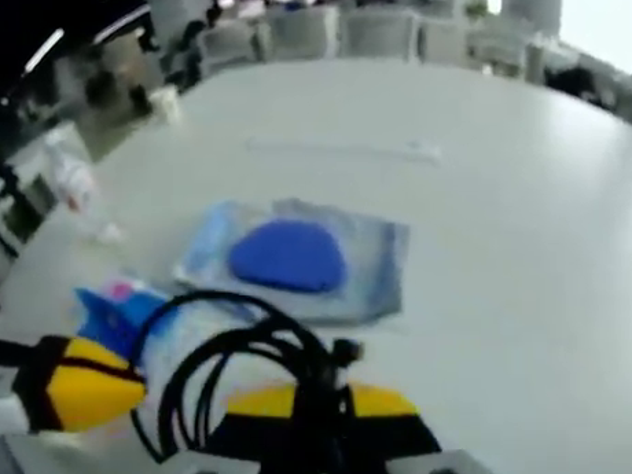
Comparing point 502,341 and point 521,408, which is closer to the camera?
point 521,408

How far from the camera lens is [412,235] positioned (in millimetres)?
276

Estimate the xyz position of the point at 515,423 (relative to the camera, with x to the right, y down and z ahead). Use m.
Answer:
(0.146, 0.132, 0.142)

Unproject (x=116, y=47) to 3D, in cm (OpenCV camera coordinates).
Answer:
(-314.0, -308.8, 307.9)

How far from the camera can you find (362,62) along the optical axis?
0.76m

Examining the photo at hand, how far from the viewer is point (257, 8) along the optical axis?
2.46 m

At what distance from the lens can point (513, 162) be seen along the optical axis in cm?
34.8

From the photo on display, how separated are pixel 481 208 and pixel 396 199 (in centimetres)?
10.0

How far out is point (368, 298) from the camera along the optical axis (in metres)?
0.22

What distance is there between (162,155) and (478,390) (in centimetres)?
58.8

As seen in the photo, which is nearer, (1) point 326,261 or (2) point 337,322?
(2) point 337,322

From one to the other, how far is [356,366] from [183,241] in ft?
0.77

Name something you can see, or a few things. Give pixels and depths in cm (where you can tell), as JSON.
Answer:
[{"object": "white table", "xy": [513, 197], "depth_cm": 29.9}, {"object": "crumpled blue bag", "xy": [127, 315], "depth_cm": 21.2}, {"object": "clear bottle", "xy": [72, 176]}, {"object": "clear packet", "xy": [283, 257]}, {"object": "cable", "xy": [226, 359]}, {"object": "thin white strip", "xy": [340, 146], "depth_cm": 40.8}]

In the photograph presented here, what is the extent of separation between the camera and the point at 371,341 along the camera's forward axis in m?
0.21

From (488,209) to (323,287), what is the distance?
0.21 meters

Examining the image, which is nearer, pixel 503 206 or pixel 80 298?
pixel 80 298

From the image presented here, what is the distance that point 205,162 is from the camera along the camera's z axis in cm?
43.3

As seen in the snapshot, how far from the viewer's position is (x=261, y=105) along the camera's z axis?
57.9 centimetres
